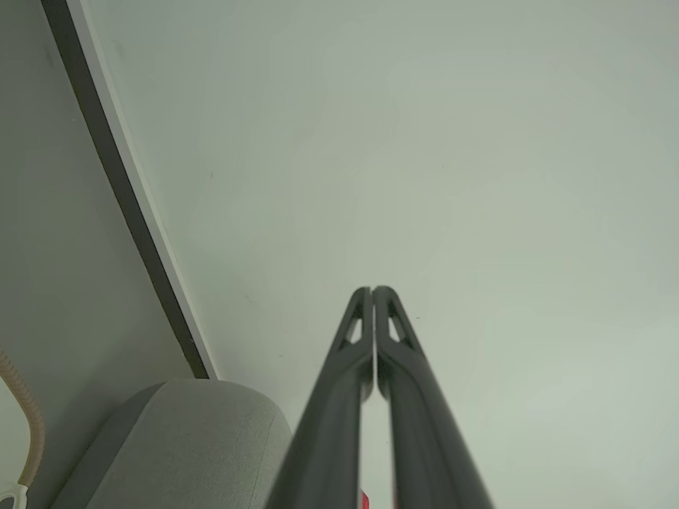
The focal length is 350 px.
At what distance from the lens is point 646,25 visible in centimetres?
45.2

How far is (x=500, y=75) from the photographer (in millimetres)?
516

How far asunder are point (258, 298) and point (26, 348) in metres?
0.40

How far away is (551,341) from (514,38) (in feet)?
2.15

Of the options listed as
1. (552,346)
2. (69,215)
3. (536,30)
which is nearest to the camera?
(536,30)

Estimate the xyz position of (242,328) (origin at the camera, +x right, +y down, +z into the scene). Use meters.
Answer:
(-0.240, 0.185, 0.868)

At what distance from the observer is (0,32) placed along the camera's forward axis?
1.555 feet

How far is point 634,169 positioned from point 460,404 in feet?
2.35

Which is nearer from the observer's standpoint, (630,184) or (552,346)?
(630,184)

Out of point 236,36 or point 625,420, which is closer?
point 236,36

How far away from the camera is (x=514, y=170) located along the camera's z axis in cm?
58.8

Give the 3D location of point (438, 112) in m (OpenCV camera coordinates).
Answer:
(0.161, -0.231, 0.556)

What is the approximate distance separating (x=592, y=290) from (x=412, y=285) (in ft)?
1.27

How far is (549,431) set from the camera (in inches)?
38.50

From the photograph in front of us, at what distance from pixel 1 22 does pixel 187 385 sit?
24.17 inches

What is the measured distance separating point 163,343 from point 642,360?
46.88 inches

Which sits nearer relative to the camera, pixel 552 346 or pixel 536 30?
pixel 536 30

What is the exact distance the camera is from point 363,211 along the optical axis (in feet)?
2.18

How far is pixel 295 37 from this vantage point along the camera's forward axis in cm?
52.5

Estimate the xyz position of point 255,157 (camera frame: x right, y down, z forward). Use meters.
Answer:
(-0.147, -0.172, 0.630)

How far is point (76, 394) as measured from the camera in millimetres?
599

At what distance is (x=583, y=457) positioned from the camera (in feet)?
3.42

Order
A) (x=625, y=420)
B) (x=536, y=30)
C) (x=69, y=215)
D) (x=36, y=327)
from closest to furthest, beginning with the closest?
(x=536, y=30) < (x=36, y=327) < (x=69, y=215) < (x=625, y=420)
